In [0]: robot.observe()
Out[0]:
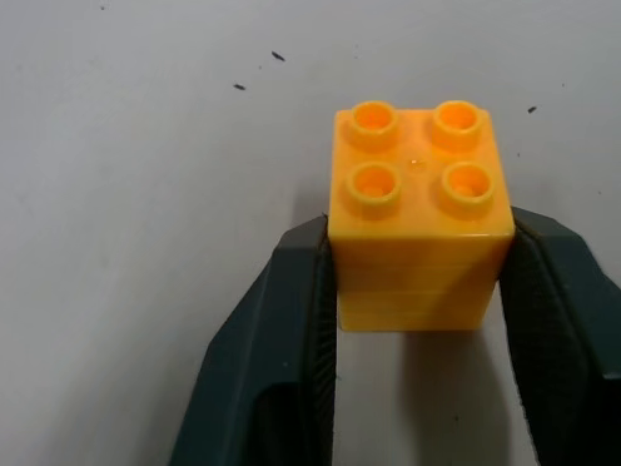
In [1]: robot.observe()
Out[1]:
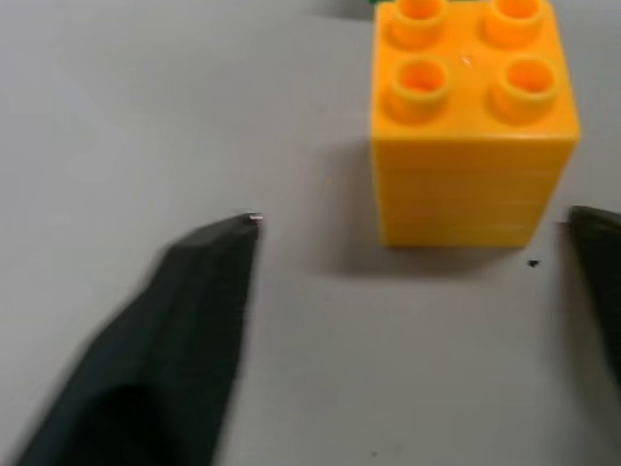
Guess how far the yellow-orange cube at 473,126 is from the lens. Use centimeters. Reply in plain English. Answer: The estimated depth of the yellow-orange cube at 473,126 from the camera is 7.9 cm.
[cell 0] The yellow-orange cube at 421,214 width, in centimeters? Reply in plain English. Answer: The yellow-orange cube at 421,214 has a width of 3.1 cm.
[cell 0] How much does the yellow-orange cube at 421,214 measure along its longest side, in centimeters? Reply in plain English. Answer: In the real world, the longest dimension of the yellow-orange cube at 421,214 is about 4.5 cm.
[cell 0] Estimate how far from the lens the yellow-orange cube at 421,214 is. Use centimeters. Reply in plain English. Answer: The z-distance from the camera to the yellow-orange cube at 421,214 is 8.5 cm.
